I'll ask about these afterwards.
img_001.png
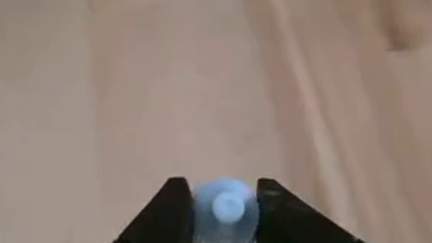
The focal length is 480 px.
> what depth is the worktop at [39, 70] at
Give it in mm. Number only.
217
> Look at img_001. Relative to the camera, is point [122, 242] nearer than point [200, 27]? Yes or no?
yes
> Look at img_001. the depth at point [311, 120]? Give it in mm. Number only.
203
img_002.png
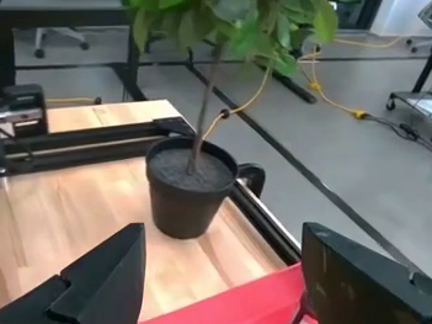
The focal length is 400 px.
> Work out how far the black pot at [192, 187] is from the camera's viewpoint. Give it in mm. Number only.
493
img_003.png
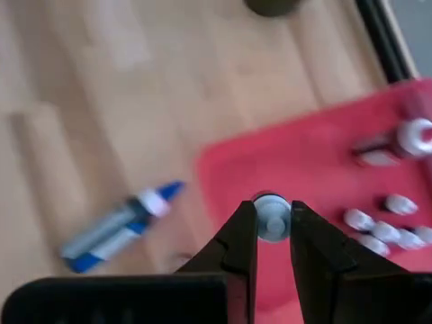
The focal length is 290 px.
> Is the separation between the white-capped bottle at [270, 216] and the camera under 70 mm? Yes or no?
no
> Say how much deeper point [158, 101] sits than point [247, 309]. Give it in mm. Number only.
253
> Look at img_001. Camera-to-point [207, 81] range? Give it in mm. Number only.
211
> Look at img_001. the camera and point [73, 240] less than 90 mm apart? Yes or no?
no
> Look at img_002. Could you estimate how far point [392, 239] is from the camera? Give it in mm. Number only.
1933
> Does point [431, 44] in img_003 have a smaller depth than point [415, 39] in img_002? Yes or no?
yes
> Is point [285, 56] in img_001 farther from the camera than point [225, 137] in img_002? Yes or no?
no
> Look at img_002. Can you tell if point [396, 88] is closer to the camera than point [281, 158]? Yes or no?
no
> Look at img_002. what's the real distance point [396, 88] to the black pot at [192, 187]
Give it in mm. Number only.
3670
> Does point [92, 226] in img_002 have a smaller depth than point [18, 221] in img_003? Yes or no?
no
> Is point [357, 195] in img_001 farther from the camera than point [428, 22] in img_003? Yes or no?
no
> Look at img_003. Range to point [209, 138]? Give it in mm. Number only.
315
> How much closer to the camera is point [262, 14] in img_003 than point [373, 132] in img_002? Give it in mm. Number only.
2537
